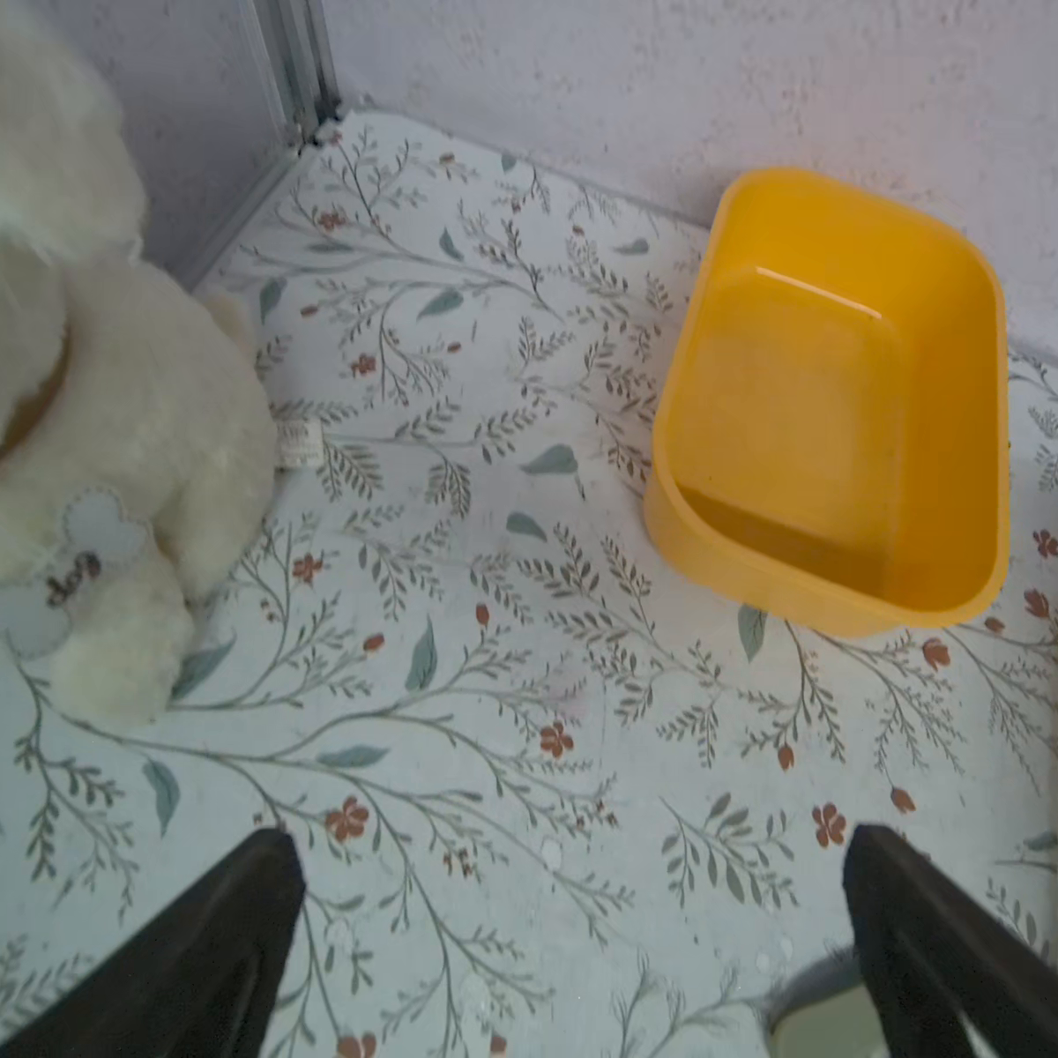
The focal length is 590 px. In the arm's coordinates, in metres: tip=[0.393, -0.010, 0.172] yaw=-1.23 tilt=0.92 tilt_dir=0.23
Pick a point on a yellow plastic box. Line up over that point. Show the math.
Yellow plastic box: at (830, 438)
Spot straight below the gripper: (534, 843)
Offset right in the picture ~ 0.166 m
Offset up in the picture ~ 0.195 m
Picture right, in the arm's axes = (cos(yaw), sin(yaw)) = (cos(-1.23), sin(-1.23)) = (0.334, -0.942)
Picture up, in the arm's axes = (-sin(yaw), cos(yaw)) = (0.942, 0.334)
Move = offset right * picture right + offset up * picture up = 0.166 * (0.334, -0.942) + 0.195 * (0.942, 0.334) = (0.239, -0.091) m
New position = tip + move = (0.393, -0.010) + (0.239, -0.091) = (0.632, -0.101) m
Distance to move = sqrt(0.239**2 + (-0.091)**2) = 0.256 m
Lined up before moving (within 0.02 m)? 0.256 >= 0.02, so no
